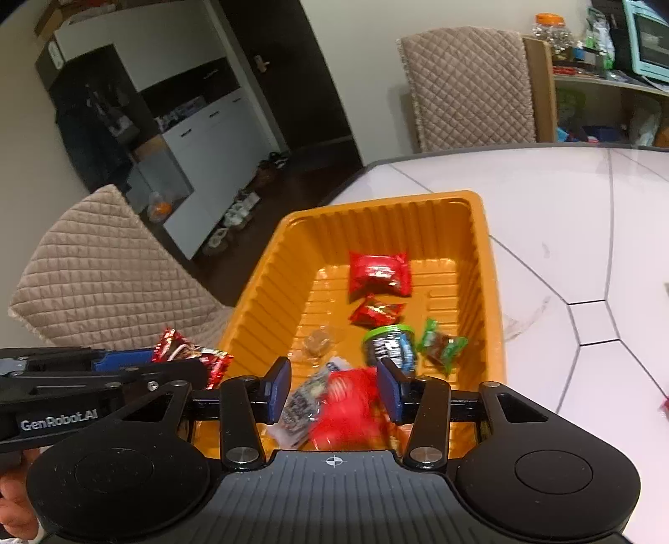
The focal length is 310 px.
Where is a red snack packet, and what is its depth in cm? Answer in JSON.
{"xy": [372, 273], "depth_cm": 30.1}
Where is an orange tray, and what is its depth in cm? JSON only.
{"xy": [296, 291], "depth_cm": 33.2}
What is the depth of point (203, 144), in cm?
205.1
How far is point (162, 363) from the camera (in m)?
0.143
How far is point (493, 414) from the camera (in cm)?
6.9
